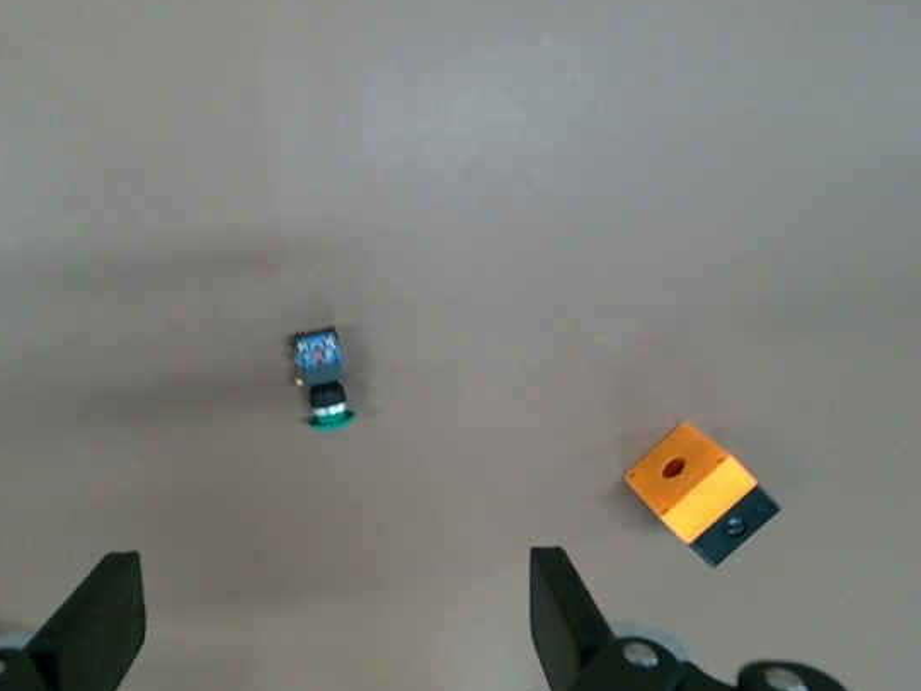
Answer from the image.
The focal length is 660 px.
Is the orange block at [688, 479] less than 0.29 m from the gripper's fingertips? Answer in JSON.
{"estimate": false}
